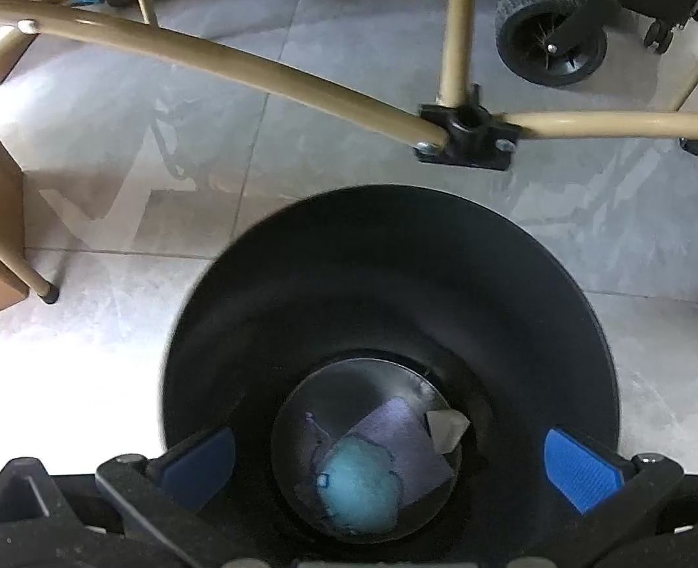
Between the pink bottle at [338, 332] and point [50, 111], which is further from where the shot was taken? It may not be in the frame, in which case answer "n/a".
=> n/a
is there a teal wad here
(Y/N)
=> Y.
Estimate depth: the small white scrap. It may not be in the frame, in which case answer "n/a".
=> 44.8 cm or so.
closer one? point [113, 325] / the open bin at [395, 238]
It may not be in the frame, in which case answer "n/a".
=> Closer: the open bin at [395, 238]
